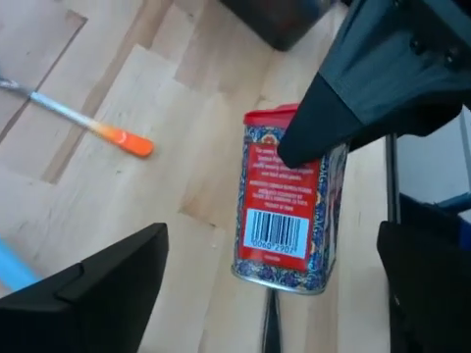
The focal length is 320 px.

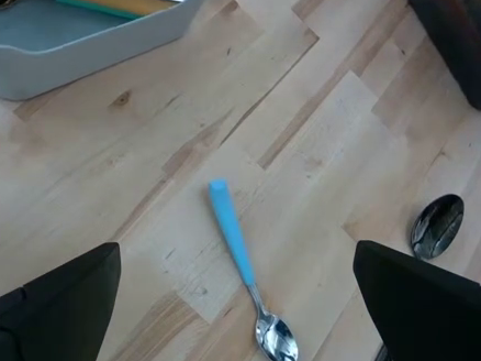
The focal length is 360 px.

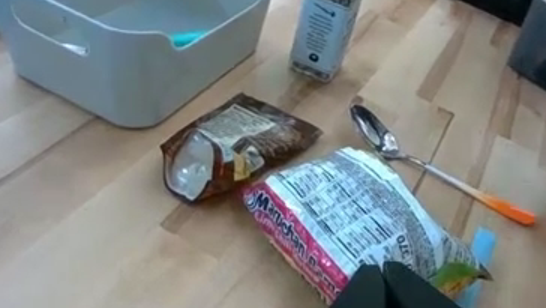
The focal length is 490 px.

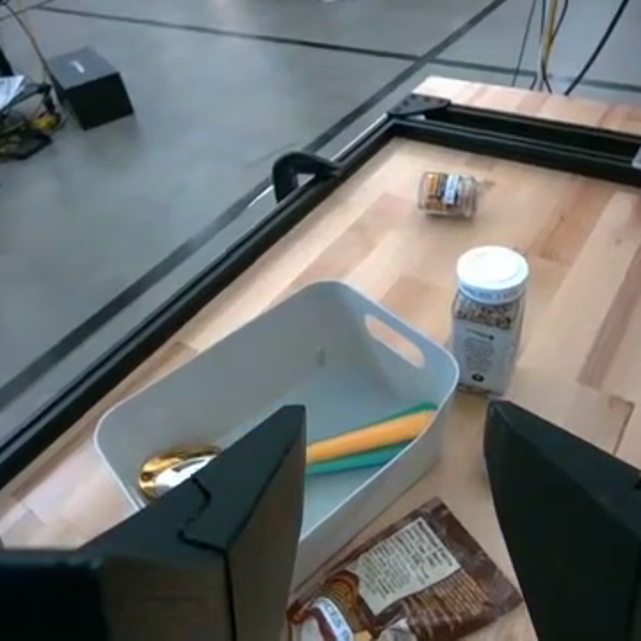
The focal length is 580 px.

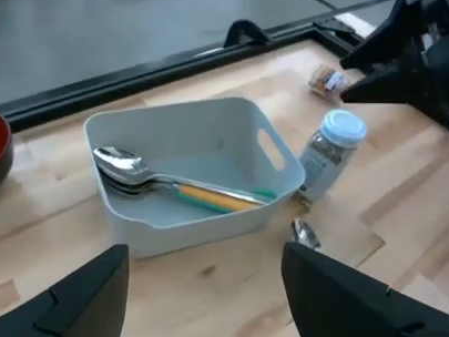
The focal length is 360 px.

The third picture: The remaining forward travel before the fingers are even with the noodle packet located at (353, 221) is 0.148 m.
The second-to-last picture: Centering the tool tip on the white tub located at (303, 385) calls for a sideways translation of 0.044 m left.
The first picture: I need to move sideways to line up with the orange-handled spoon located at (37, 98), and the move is 0.166 m left.
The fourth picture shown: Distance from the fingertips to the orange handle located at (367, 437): 0.274 m.
